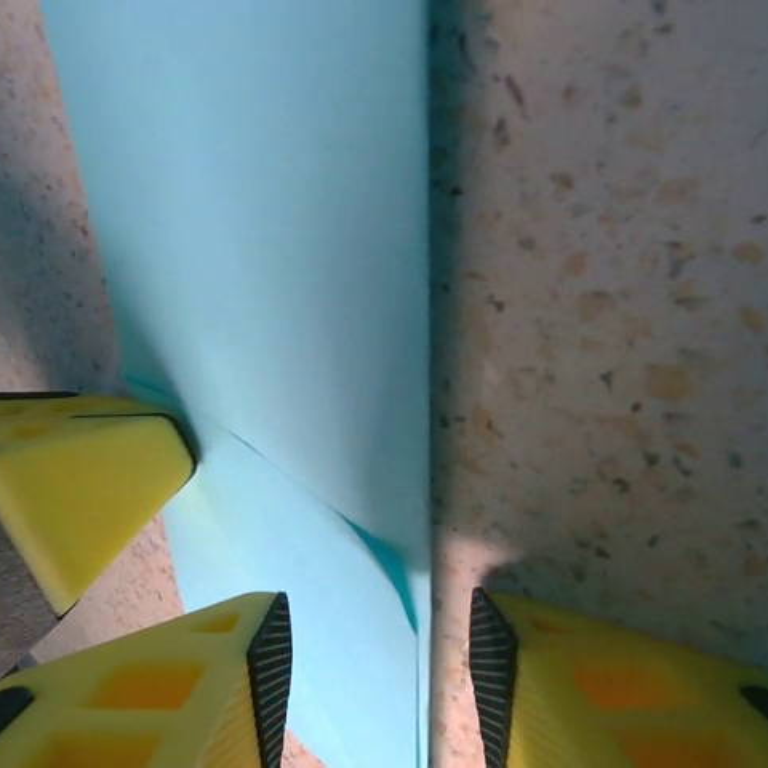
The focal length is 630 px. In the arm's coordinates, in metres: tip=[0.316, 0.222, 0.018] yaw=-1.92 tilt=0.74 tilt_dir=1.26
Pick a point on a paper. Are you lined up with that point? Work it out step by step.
Paper: at (250, 135)
Spot straight below the gripper: (424, 585)
Gap right in the picture ≈ -0.032 m
Gap up in the picture ≈ 0.065 m
Picture right, in the arm's axes = (cos(yaw), sin(yaw)) = (cos(-1.92), sin(-1.92)) = (-0.342, -0.940)
Picture up, in the arm's axes = (-sin(yaw), cos(yaw)) = (0.940, -0.342)
Move = gap right × picture right + gap up × picture up = -0.032 × (-0.342, -0.940) + 0.065 × (0.940, -0.342) = (0.072, 0.008) m
New position = tip + move = (0.316, 0.222) + (0.072, 0.008) = (0.388, 0.230) m
Distance to move = √(0.072² + 0.008²) = 0.072 m
Lined up (within 0.02 m)? 0.072 ≥ 0.02, so no
